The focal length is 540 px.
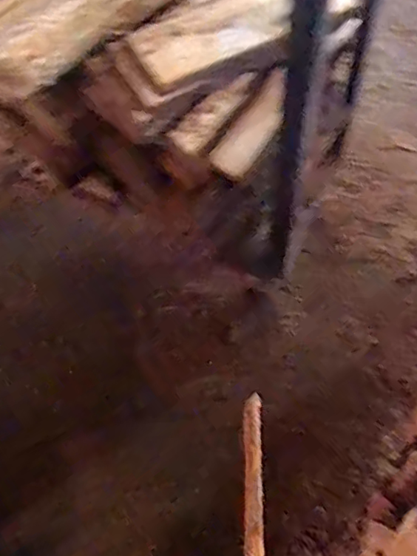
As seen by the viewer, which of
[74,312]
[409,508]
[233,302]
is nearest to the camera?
[409,508]

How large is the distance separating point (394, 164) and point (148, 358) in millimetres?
984

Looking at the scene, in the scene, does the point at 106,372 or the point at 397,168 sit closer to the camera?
the point at 106,372

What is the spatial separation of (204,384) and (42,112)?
761mm

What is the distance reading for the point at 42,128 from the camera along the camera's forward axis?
111.3 cm

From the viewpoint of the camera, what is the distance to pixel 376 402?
1.365 metres

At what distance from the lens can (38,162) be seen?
1.344 m

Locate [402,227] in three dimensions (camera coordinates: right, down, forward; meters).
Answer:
(0.554, -0.144, 1.524)

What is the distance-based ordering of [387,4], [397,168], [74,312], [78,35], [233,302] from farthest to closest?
[387,4] → [397,168] → [233,302] → [74,312] → [78,35]

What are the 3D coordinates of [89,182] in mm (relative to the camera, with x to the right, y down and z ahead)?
(-268, -215, 1209)

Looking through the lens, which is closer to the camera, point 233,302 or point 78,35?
point 78,35

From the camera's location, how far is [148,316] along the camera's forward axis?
1.224m

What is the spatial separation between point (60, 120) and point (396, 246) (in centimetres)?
96.6

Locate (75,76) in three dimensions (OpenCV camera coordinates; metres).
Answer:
(-0.251, -0.378, 0.998)

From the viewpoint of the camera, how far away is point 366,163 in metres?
1.562

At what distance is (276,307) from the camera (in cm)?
137.7

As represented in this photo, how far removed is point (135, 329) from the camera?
1.217 metres

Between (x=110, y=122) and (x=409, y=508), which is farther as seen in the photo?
(x=110, y=122)

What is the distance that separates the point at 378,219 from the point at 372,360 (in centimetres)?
41.4

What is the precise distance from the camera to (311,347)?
145.7 centimetres

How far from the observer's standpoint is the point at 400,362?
136.9cm

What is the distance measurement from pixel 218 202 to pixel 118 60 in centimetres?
32.8

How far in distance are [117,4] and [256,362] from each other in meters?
0.913
